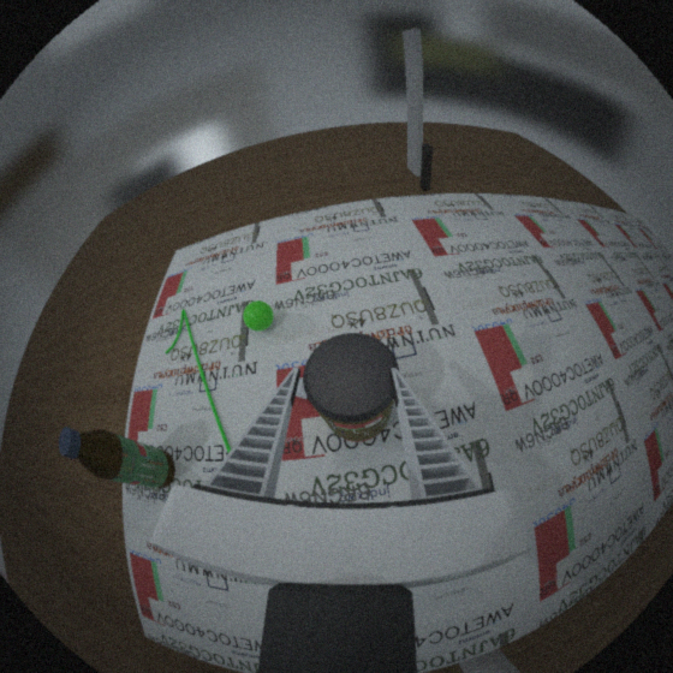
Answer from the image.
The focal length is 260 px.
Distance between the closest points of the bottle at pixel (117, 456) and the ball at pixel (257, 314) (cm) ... 21.2
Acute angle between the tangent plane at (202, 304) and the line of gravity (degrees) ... 90
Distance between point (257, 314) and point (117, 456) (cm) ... 24.7
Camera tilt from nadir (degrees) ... 32
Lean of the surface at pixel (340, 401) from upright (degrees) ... 90
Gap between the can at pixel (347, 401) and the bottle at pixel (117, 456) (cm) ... 21.8
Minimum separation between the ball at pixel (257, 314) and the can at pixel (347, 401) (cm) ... 12.6
